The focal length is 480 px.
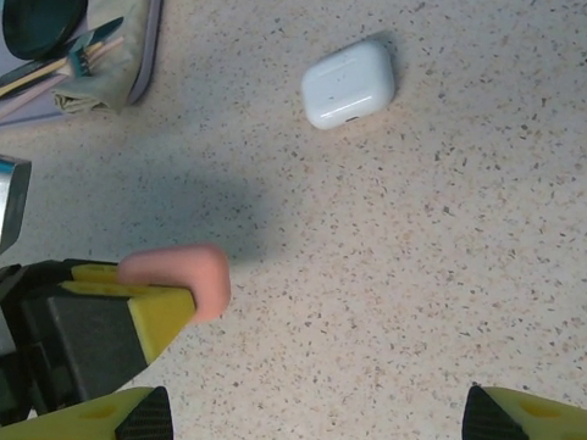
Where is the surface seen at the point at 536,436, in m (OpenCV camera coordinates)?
(0.035, 0.031, 0.066)

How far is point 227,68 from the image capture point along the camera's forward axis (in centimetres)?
37.3

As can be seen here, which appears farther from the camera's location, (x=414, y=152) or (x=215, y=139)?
(x=215, y=139)

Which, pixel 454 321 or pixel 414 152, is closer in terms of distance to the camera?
pixel 454 321

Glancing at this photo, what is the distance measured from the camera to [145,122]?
0.416m

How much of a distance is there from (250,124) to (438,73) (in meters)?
0.138

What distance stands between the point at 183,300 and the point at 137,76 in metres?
0.239

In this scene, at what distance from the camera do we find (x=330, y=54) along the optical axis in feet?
1.063

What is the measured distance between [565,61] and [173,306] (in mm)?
237

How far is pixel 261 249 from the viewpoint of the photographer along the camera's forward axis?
0.330m

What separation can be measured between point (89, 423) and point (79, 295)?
0.527 ft

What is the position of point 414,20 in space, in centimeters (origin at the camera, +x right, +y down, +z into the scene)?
(7.4, -12.3, 29.4)

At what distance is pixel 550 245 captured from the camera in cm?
23.4

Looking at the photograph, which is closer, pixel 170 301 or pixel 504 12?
pixel 170 301

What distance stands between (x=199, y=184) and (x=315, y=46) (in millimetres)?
133

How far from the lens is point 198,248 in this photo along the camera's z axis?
25.4 centimetres

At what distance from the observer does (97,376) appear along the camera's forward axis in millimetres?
222

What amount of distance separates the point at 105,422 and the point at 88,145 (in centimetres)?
42.8

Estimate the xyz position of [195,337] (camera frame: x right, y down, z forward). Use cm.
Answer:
(-7.1, 8.6, 35.0)

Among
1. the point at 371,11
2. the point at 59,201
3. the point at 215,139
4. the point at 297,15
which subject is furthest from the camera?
the point at 59,201

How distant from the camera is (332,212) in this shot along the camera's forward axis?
0.304 meters

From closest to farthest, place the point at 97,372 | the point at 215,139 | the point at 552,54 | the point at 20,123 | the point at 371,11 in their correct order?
the point at 97,372 → the point at 552,54 → the point at 371,11 → the point at 215,139 → the point at 20,123

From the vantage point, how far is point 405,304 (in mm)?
269
